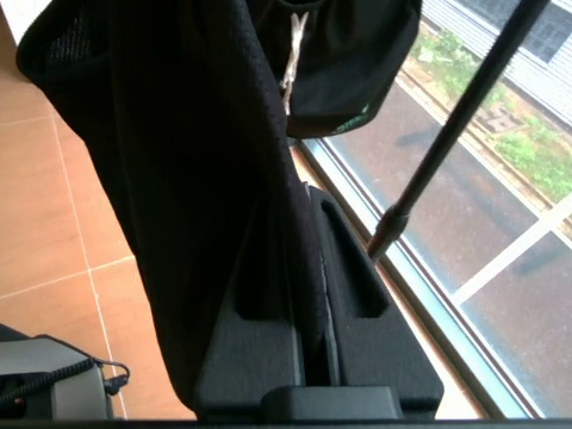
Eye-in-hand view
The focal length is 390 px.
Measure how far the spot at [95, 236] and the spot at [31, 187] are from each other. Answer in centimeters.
about 33.2 cm

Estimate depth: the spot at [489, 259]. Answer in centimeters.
about 120.6 cm

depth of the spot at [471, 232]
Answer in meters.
about 1.222 m

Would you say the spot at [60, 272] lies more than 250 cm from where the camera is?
nope

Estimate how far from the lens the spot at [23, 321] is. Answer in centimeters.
about 105.5 cm

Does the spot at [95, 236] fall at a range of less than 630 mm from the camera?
nope

